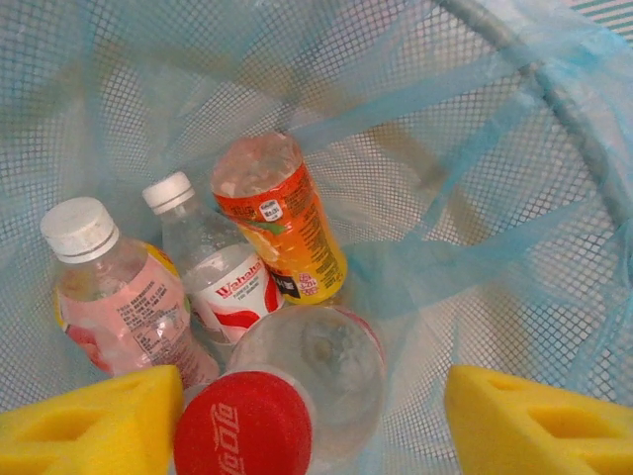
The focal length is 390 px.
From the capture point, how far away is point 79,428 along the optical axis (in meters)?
0.071

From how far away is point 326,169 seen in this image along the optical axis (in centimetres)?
26.2

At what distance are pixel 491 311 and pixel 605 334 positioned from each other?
0.058 meters

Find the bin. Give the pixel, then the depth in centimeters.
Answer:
(475, 148), 18.6 centimeters

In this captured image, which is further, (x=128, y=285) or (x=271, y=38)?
(x=128, y=285)

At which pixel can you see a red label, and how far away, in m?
(287, 401), 0.079 m

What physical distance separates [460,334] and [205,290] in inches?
6.45

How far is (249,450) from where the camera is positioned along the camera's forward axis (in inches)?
2.95

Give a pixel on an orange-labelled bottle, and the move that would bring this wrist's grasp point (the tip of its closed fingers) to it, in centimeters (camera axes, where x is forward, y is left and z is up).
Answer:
[282,218], offset (14.3, 1.8, 4.8)

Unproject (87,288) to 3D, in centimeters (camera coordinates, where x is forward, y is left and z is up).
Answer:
(19.9, 11.5, -2.6)

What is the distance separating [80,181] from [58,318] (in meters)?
0.078

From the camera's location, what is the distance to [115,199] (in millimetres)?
230

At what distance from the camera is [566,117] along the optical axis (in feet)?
0.487

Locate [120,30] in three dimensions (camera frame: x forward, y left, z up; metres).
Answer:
(0.149, 0.074, 0.081)

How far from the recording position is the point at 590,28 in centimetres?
13.8

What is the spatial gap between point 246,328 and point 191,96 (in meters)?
0.157

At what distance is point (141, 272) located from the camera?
0.211 metres

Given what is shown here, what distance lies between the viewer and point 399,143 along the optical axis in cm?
21.8

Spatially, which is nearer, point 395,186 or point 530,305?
point 530,305

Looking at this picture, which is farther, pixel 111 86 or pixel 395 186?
pixel 395 186
